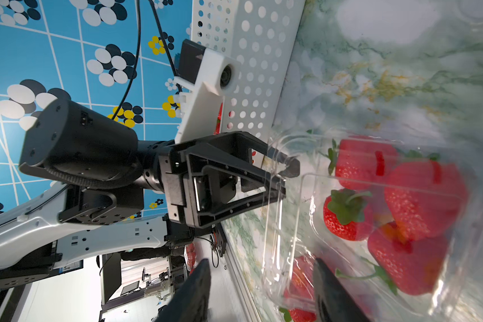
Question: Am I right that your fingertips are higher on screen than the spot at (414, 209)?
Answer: No

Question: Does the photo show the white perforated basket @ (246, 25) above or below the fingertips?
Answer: Above

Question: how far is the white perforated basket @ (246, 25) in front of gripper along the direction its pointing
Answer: Roughly 178 millimeters

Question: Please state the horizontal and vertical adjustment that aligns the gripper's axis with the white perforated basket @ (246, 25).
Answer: 12 millimeters left / 117 millimeters up

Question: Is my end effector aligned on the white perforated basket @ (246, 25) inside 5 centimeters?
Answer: No

